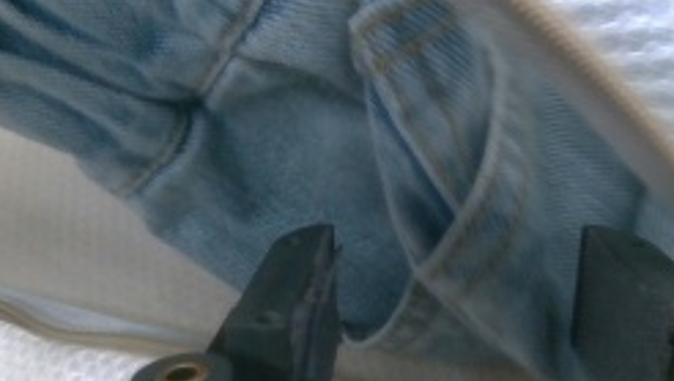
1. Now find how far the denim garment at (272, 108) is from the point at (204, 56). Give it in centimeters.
1.4 cm.
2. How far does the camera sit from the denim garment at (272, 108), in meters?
0.107 m.
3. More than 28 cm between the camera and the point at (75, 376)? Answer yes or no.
No.
